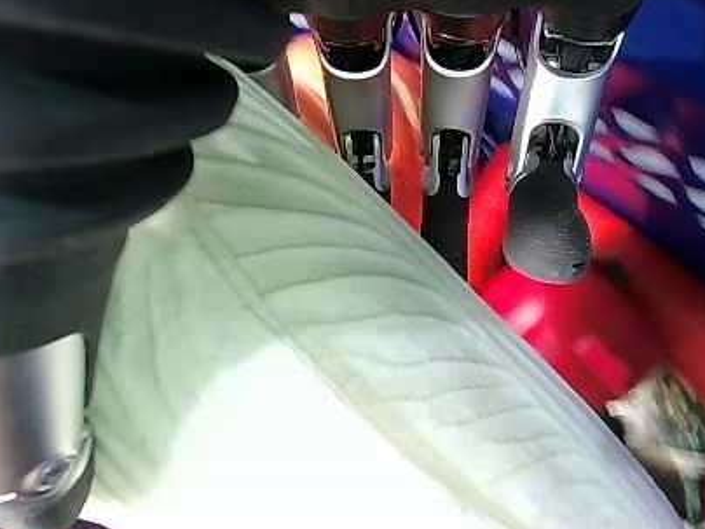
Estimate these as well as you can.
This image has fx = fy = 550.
Compared with the spot at <327, 219>, is the spot at <35, 358> closer to the camera?
Yes.
What is the distance between the camera and the spot at <456, 412>? Answer in a sentence.
The spot at <456, 412> sits 0.091 metres from the camera.
Is it the spot at <676, 381> or the spot at <390, 393> that's farther from the camera? Answer in a sentence.
Of the pair the spot at <676, 381> and the spot at <390, 393>, the one farther out is the spot at <676, 381>.
How far away does the spot at <105, 315> sit from the point where this was shot? Answer in a sentence.
The z-distance from the camera to the spot at <105, 315> is 0.070 metres.
Checking: how far is the spot at <390, 393> from the spot at <552, 226>? Answer in a sentence.
The spot at <390, 393> and the spot at <552, 226> are 0.061 metres apart.
